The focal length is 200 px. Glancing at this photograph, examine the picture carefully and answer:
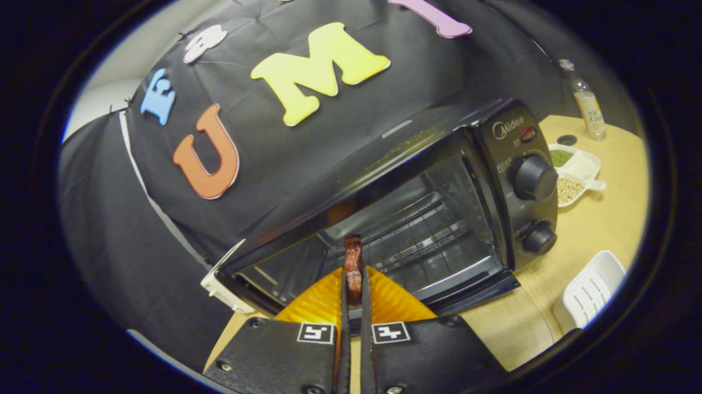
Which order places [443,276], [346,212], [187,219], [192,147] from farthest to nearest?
[187,219]
[192,147]
[443,276]
[346,212]

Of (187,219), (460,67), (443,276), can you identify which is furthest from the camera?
(187,219)

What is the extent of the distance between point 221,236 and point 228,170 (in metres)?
0.316

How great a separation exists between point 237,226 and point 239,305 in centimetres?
34.0

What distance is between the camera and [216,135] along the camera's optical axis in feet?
1.725

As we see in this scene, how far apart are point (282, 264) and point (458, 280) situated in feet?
0.727

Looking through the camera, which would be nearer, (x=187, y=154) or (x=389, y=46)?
(x=389, y=46)

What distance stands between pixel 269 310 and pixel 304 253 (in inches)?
5.13

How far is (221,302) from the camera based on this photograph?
58.2cm

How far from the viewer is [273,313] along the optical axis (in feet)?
0.630

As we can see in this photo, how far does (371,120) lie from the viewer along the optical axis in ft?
1.585

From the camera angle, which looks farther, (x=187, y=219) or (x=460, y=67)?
(x=187, y=219)

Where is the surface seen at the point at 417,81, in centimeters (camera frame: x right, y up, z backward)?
(17.8, 36.1, -43.0)

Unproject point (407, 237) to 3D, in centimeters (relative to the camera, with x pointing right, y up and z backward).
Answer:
(8.9, -7.4, -30.1)

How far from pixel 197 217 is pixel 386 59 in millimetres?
934

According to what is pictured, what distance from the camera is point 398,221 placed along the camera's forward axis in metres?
0.349

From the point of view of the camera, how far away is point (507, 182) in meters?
0.105

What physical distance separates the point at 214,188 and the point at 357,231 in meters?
0.547

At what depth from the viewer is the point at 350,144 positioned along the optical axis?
50.9 cm

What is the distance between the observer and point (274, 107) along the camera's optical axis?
49.4 centimetres

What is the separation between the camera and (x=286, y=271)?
24.6 cm

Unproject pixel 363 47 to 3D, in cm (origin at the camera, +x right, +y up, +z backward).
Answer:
(3.4, 49.9, -41.3)

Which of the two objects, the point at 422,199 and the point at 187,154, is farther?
the point at 187,154
